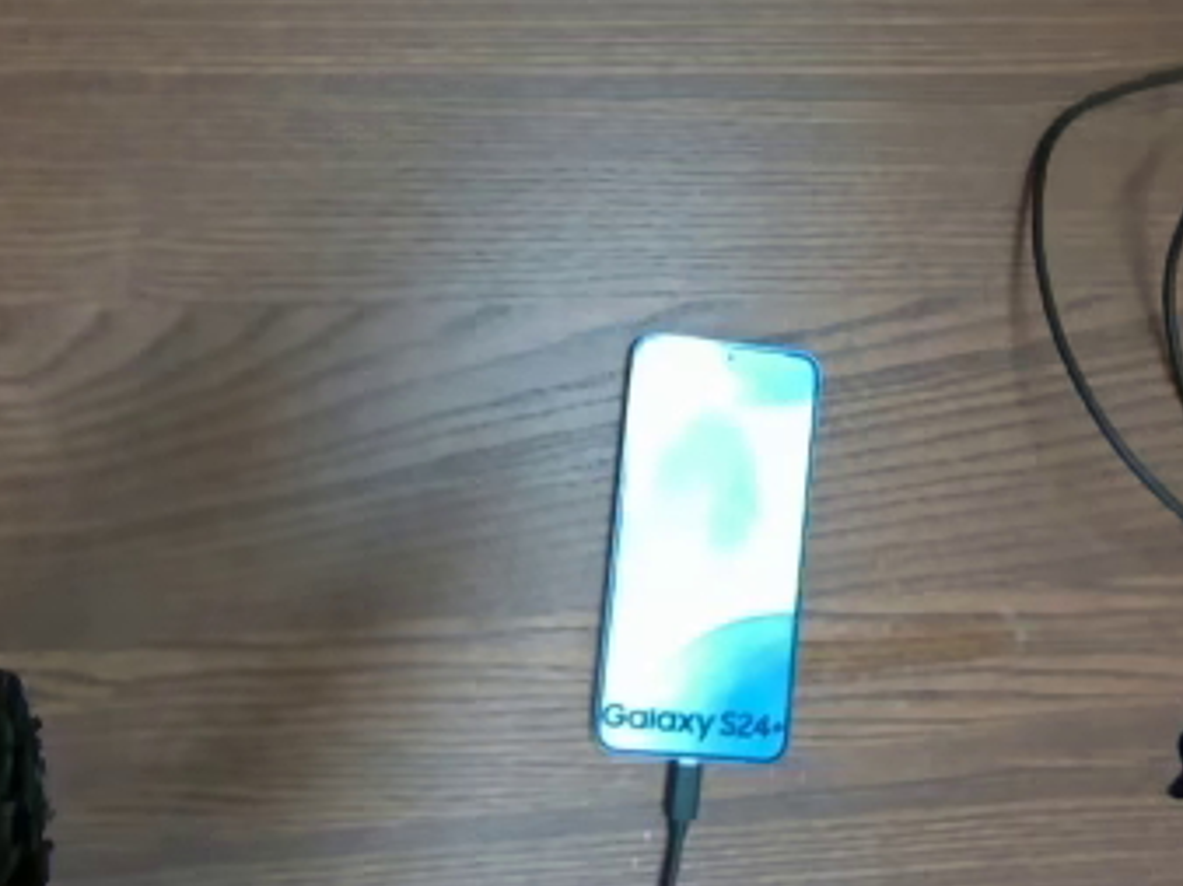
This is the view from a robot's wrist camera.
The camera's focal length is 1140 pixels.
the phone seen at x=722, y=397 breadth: 7.6 centimeters
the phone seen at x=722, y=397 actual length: 15.7 centimeters
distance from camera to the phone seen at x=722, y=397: 44.6 centimeters
